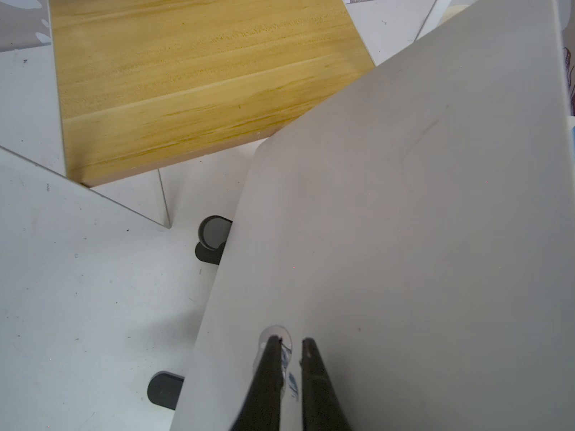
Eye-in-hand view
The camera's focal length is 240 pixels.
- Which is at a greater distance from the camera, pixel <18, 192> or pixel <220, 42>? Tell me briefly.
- Pixel <18, 192>, by depth.
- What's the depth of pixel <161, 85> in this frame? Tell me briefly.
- Maybe 0.215 m.
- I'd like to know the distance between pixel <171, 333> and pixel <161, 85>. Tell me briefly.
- Straight line: 0.272 m.
